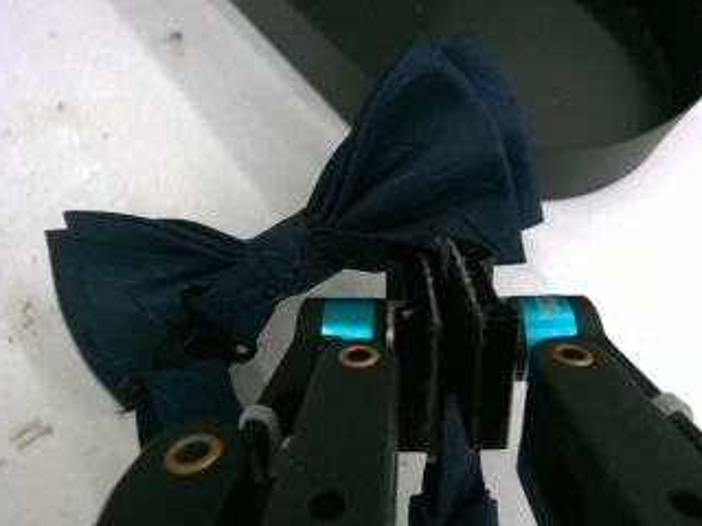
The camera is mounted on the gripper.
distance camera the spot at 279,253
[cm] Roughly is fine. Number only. 9
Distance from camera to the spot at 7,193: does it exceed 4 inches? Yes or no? yes
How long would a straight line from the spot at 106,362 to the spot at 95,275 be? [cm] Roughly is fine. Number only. 2
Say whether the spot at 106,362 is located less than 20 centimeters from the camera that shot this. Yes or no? yes
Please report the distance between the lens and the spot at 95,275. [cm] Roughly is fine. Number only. 9
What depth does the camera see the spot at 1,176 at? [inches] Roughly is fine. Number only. 6
